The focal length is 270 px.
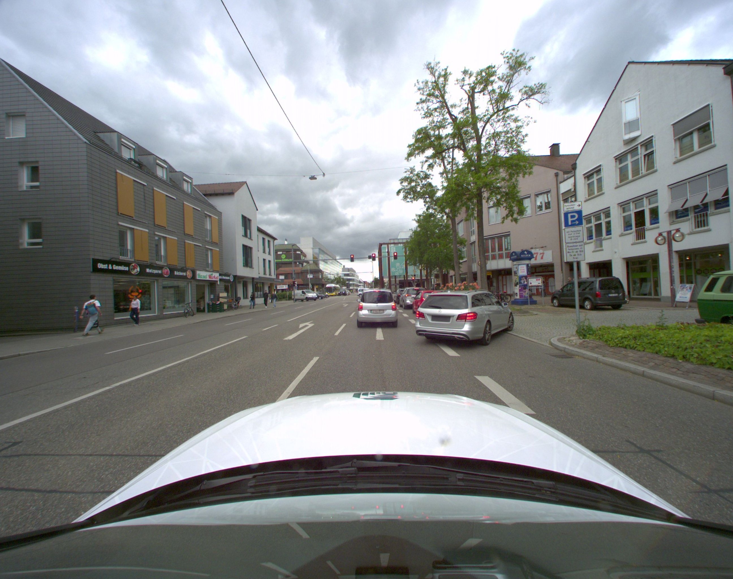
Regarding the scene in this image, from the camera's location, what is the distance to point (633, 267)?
21440 mm

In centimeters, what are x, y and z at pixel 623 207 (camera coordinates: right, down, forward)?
(1782, -559, 1938)

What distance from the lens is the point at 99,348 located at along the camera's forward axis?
852 cm

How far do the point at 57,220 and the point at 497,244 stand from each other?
35189mm

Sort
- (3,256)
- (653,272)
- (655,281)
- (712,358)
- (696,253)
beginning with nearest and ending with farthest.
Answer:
1. (712,358)
2. (3,256)
3. (696,253)
4. (653,272)
5. (655,281)

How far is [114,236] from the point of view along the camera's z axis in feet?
47.8

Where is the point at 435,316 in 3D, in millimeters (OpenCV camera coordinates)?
(1669, 734, 7215)

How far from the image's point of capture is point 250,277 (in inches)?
1275

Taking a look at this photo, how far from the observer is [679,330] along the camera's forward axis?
547cm

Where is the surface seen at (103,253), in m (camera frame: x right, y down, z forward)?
(-13.64, -1.73, 13.95)

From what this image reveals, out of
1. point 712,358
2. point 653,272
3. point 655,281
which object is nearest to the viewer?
point 712,358

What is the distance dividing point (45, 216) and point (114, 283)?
13.3 ft

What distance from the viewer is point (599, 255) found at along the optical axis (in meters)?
21.4

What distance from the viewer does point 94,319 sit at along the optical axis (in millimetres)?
11689

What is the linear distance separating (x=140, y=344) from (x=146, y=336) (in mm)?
2488

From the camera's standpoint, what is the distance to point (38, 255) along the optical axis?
13.3 metres

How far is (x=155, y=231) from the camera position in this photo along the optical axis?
17.4 metres

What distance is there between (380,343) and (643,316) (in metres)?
12.5

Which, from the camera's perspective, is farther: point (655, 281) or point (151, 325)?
point (655, 281)

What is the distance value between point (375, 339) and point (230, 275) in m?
22.3

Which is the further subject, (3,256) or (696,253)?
(696,253)

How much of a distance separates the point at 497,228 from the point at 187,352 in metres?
32.5

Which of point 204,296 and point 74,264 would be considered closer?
point 74,264
